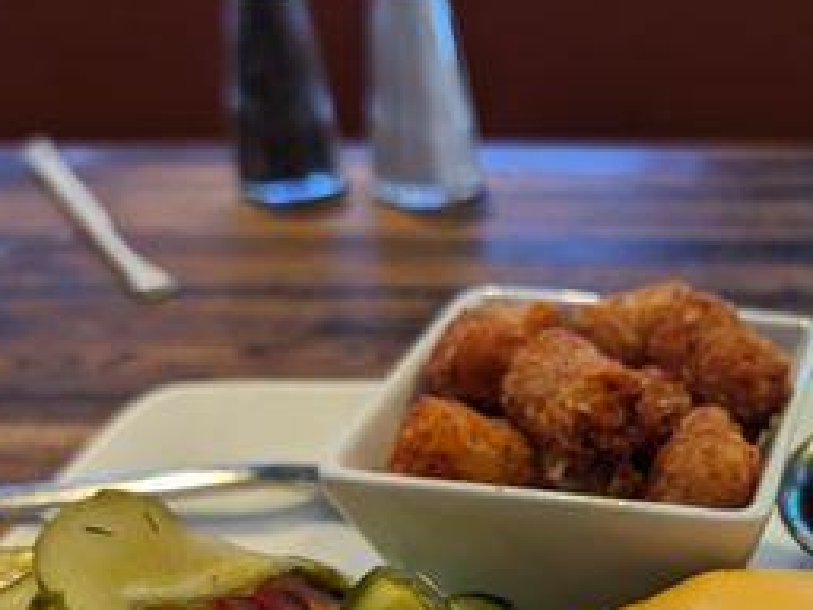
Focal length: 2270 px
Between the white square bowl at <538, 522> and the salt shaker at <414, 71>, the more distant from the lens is the salt shaker.
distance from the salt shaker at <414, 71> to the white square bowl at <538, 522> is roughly 30.8 centimetres
